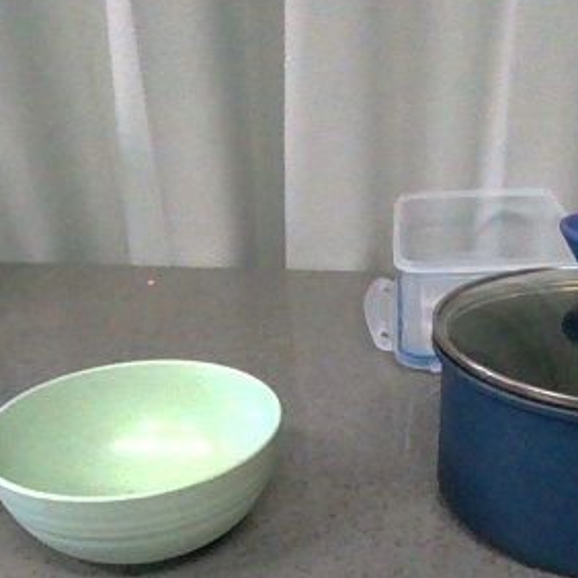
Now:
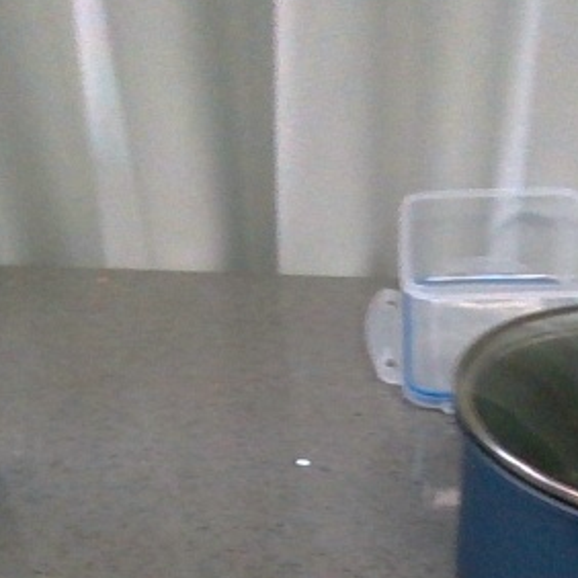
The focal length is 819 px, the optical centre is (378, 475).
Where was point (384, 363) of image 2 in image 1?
[379, 335]
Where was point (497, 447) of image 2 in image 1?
[466, 360]
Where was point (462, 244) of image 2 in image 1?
[449, 240]
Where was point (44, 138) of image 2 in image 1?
[78, 149]
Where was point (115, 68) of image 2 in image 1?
[144, 86]
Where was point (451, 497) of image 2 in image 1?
[436, 435]
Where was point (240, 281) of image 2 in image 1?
[252, 275]
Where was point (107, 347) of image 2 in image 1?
[136, 327]
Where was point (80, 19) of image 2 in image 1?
[114, 44]
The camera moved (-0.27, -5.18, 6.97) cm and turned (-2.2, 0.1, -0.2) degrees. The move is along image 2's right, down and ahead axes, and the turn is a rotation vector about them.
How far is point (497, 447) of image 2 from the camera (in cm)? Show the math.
Same point in image 1: (466, 360)
Lens distortion: small
With the camera's turn undone = (466, 360) rotated by (2.2, -0.1, 0.2) degrees = (466, 328)
Shift in y = 328 - 447 = -119 px
Pixels from centre = 328 - 475 = -147 px
Depth = (focal length × move down - pixels from centre × move ahead) / shift = (819 × (-5.18) - (-147) × 6.97) / (-119) = (-4242.42 - (-1024.59)) / (-119) = -3217.83 / (-119) = 27.0 cm
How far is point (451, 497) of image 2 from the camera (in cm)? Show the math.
Same point in image 1: (436, 435)
Lens distortion: small
With the camera's turn undone = (436, 435) rotated by (2.2, -0.1, 0.2) degrees = (435, 404)
Shift in y = 404 - 497 = -93 px
Pixels from centre = 404 - 475 = -71 px
Depth = (focal length × move down - pixels from centre × move ahead) / shift = (819 × (-5.18) - (-71) × 6.97) / (-93) = (-4242.42 - (-494.87)) / (-93) = -3747.55 / (-93) = 40.3 cm
